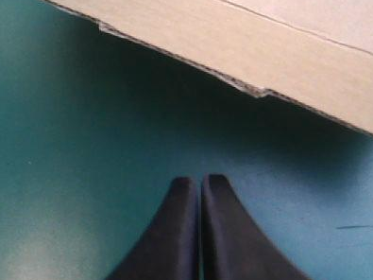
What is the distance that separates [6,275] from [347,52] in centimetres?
18.6

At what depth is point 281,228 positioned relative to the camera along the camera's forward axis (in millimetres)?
211

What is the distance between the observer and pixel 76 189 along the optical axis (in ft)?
0.731

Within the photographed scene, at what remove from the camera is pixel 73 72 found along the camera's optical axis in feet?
0.769

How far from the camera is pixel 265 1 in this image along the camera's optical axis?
0.755ft

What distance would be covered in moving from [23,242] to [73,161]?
0.042m

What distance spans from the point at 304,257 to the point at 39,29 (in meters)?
0.170

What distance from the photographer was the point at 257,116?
0.724 ft

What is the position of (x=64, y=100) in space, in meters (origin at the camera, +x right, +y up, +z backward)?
(-0.060, 0.020, -0.232)

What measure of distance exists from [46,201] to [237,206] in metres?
0.145

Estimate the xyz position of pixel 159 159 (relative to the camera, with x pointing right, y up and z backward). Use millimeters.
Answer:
(-13, -9, -222)

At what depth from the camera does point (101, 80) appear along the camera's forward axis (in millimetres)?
232

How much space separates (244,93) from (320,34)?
0.156ft

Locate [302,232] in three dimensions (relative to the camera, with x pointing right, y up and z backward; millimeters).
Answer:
(51, -40, -210)

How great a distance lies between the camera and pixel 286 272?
0.077m

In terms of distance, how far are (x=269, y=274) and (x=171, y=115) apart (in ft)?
0.503

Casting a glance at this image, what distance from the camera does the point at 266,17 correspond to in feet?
0.749

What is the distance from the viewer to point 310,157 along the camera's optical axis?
0.215m
